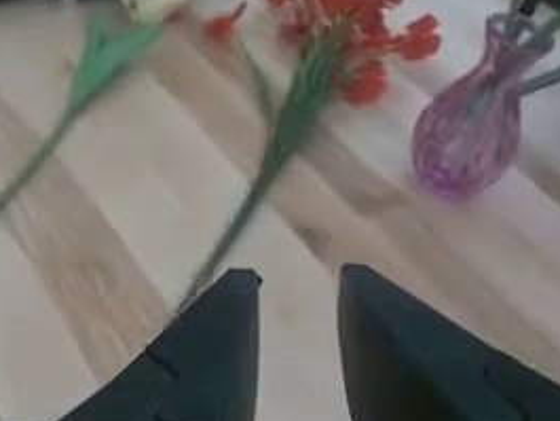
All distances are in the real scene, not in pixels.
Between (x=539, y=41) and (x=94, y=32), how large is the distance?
0.288 metres

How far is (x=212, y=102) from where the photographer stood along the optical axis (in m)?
0.451

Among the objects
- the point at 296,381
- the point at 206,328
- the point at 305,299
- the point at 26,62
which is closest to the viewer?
the point at 206,328

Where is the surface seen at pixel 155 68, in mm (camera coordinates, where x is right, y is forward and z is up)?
(-87, 464, 98)

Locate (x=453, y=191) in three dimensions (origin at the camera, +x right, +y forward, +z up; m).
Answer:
(0.104, 0.424, 0.012)

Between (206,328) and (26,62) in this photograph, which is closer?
(206,328)

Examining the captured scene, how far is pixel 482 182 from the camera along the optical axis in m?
0.422

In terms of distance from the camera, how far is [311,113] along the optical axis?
0.456 meters

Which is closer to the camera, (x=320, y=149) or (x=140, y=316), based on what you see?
(x=140, y=316)

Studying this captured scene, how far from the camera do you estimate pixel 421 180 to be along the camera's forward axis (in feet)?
1.435

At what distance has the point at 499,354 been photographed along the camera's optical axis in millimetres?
78

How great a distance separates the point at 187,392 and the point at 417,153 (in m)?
0.379

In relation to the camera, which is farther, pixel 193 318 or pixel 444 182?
pixel 444 182

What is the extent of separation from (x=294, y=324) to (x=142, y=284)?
78mm

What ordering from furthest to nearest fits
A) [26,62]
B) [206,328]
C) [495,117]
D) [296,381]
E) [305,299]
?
1. [26,62]
2. [495,117]
3. [305,299]
4. [296,381]
5. [206,328]

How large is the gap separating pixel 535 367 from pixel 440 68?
25.9 cm

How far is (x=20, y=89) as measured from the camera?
42.0cm

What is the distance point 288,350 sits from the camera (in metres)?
0.335

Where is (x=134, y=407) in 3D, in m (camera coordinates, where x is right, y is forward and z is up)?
(-0.013, 0.063, -0.018)

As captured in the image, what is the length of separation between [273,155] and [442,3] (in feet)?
0.938

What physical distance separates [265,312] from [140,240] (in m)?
0.076

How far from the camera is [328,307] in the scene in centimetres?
35.7

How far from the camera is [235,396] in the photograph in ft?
0.226
